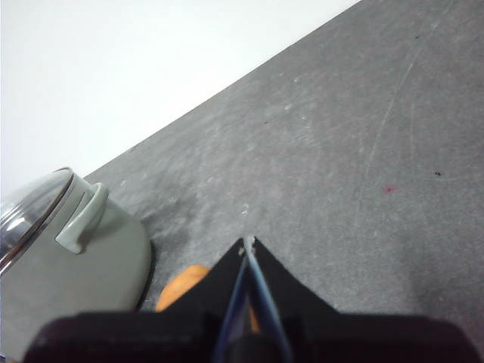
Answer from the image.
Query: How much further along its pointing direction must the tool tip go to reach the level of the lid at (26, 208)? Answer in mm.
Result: 276 mm
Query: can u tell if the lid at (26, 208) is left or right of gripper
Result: left
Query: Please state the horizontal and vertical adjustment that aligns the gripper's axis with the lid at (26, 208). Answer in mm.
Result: left by 280 mm, down by 117 mm
